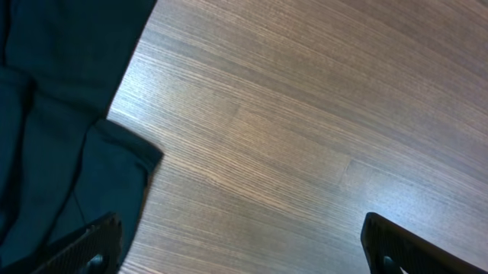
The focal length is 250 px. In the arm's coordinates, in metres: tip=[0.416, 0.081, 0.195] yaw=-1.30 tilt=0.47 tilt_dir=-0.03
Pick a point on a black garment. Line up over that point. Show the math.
Black garment: pixel (77, 164)
Where the gripper would land: (218, 163)
Offset right in the image ≈ -0.151 m
Offset up in the image ≈ 0.002 m
Image right, in the arm's axes = (cos(yaw), sin(yaw)) = (cos(-1.30), sin(-1.30)) = (0.267, -0.964)
Image up, in the arm's axes = (-sin(yaw), cos(yaw)) = (0.964, 0.267)
Move = offset right * image right + offset up * image up = -0.151 * (0.267, -0.964) + 0.002 * (0.964, 0.267) = (-0.038, 0.146) m
New position = tip + move = (0.416, 0.081) + (-0.038, 0.146) = (0.378, 0.227) m
Distance to move = sqrt((-0.038)^2 + 0.146^2) = 0.151 m
Lined up already (within 0.02 m)? 0.151 >= 0.02, so no
